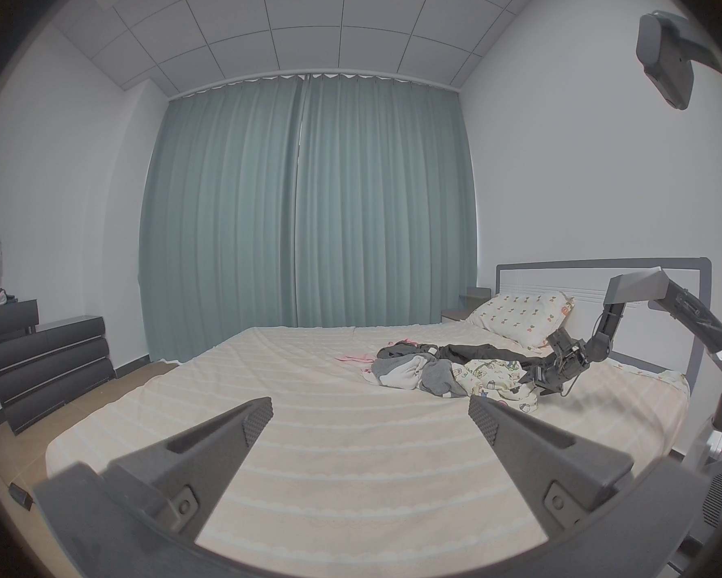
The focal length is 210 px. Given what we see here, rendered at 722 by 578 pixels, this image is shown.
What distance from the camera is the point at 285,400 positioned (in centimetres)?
56.2

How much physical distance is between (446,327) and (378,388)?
2.953 ft

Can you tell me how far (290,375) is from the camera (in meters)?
0.73

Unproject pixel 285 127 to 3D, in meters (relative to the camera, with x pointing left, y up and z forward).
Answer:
(0.696, 1.468, 1.585)

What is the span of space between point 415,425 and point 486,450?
0.17 meters

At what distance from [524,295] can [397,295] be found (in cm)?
100.1

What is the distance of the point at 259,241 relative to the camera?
1639 mm

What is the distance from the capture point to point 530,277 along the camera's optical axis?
1.17 metres

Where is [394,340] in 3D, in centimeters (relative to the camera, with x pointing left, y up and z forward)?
(-18.6, -28.6, 113.8)

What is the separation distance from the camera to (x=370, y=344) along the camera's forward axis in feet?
3.58

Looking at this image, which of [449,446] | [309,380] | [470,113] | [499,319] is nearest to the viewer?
[449,446]

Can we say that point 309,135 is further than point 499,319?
Yes

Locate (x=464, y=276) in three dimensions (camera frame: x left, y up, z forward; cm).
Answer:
(-99.6, 12.7, 190.2)

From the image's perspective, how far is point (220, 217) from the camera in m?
1.59

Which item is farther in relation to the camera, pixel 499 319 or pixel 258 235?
pixel 258 235

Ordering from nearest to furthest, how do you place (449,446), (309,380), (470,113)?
(449,446) → (309,380) → (470,113)

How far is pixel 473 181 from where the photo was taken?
1.80 metres

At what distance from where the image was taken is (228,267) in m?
1.62

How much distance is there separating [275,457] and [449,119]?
109.39 inches

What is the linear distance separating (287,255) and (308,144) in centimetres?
100.5

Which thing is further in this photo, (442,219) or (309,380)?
(442,219)

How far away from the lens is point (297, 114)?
1587 millimetres

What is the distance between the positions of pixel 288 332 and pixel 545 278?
1.71 meters
